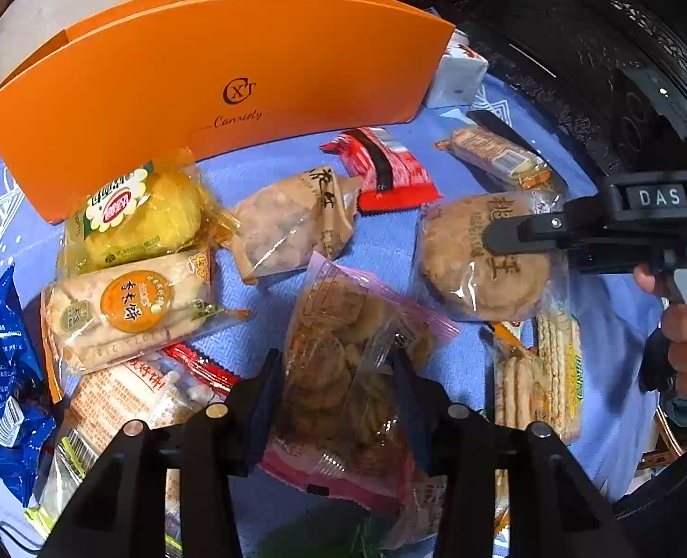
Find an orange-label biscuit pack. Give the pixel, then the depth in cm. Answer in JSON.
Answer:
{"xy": [130, 306], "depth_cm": 9.2}

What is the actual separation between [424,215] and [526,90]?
0.41 m

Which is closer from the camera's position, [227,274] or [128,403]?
[128,403]

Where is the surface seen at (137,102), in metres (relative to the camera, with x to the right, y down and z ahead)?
(-0.114, -0.100, 0.107)

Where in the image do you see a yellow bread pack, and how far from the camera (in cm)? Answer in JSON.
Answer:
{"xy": [144, 217], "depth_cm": 11.0}

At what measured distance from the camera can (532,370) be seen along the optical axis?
130 mm

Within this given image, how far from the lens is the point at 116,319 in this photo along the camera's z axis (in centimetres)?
8.7

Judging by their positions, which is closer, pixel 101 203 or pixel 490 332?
pixel 101 203

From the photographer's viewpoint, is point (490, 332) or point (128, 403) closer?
point (128, 403)

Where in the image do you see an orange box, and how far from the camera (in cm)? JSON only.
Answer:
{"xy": [224, 95], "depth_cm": 14.0}

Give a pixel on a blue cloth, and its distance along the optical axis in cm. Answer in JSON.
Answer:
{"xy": [388, 254], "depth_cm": 17.3}

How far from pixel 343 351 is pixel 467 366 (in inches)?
3.36

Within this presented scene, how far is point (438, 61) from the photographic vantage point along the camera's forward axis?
0.19 meters

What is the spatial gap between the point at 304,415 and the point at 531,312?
0.408 feet

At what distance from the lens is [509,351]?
13.7 cm

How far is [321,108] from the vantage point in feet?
0.63

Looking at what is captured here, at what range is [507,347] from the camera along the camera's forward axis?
138 millimetres

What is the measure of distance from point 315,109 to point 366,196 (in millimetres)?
85

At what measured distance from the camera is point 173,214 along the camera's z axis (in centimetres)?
11.8

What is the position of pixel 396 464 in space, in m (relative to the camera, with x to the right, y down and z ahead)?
(0.021, 0.073, 0.095)

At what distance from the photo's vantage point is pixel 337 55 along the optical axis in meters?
0.15
